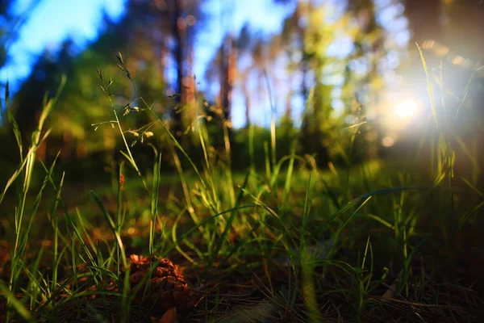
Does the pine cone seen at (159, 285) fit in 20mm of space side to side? No.
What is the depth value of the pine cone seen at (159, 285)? 19.8cm.
